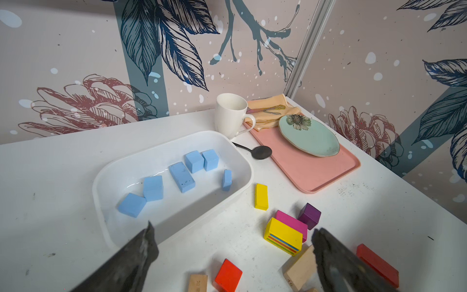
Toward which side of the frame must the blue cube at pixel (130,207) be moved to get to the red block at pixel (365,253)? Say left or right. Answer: right
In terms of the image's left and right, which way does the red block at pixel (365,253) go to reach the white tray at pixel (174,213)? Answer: left
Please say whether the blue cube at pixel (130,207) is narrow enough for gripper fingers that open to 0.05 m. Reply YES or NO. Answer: YES
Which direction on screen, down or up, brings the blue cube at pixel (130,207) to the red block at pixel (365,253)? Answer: down
